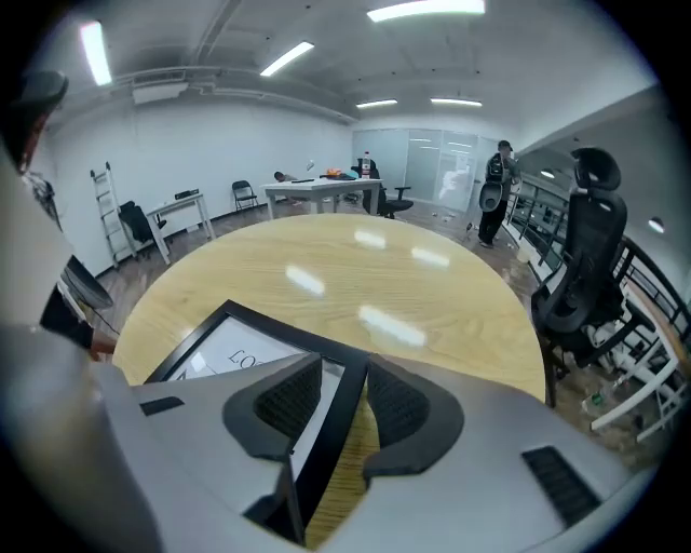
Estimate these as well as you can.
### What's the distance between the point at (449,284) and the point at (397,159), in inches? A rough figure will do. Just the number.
250

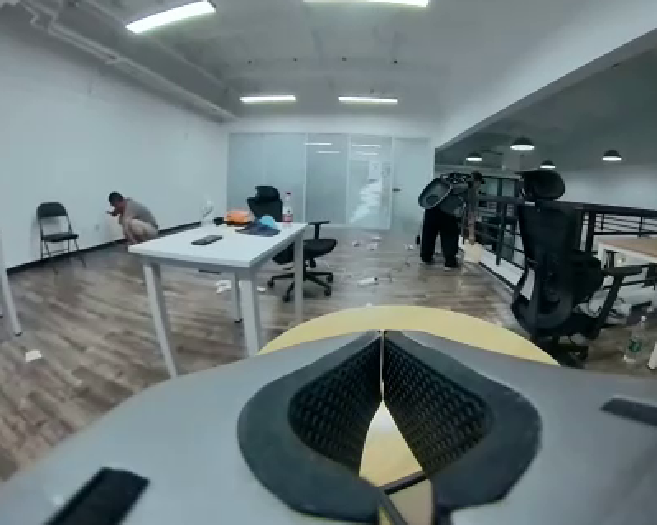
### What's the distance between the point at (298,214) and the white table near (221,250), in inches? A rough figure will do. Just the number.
216

